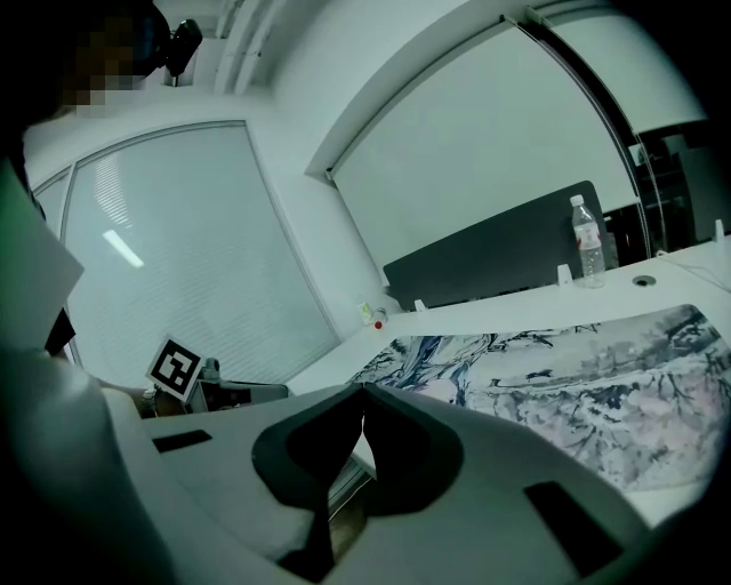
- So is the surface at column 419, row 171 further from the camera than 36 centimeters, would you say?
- Yes.
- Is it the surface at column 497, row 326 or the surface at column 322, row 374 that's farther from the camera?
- My answer is the surface at column 322, row 374.
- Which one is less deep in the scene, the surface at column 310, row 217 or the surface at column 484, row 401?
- That would be the surface at column 484, row 401.
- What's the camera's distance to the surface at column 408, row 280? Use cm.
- About 71.7 centimeters.
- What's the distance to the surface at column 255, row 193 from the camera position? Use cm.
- The camera is 74.3 centimeters from the surface at column 255, row 193.
